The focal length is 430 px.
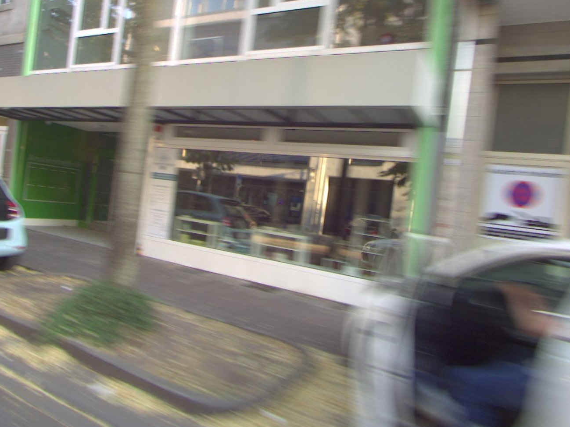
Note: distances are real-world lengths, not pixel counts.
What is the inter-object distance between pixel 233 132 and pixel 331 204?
670 inches

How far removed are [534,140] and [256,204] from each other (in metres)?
10.3

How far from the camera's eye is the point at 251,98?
5.80 m

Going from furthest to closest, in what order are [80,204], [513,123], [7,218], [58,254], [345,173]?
[345,173] > [80,204] > [58,254] > [513,123] > [7,218]

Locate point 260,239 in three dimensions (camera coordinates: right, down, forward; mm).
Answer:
(-503, 514, 8792)

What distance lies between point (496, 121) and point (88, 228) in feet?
33.3

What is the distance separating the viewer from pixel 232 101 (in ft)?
19.4

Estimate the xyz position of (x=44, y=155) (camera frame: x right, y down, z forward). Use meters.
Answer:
(-6.23, -1.43, 10.67)

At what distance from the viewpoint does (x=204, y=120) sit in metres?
7.54

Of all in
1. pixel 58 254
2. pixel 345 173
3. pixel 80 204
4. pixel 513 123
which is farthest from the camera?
pixel 345 173

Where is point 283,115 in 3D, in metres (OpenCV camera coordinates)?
(-0.04, -1.50, 6.87)

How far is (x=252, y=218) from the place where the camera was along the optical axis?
1578cm

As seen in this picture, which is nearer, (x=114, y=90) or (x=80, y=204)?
(x=114, y=90)

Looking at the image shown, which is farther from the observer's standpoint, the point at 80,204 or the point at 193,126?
the point at 80,204

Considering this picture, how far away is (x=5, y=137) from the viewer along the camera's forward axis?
36.2 feet

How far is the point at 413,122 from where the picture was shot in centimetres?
608

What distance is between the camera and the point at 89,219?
11.7 m

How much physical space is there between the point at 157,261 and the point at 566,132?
6.88 m

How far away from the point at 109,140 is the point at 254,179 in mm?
4983

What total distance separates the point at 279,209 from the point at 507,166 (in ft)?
23.5

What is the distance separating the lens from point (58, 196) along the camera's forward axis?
36.7 feet

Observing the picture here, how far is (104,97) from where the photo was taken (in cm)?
701

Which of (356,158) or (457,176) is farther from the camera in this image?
(356,158)
